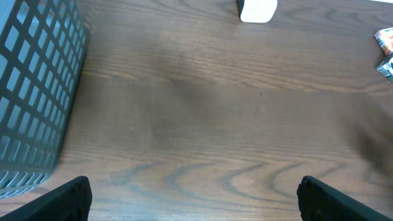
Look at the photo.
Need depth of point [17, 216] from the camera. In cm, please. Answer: 5.9 cm
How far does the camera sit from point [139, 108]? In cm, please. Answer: 46.1 cm
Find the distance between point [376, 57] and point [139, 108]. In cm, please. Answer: 68.2 cm
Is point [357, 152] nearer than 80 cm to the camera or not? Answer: yes
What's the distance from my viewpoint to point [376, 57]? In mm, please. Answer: 626 mm
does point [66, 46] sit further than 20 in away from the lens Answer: no
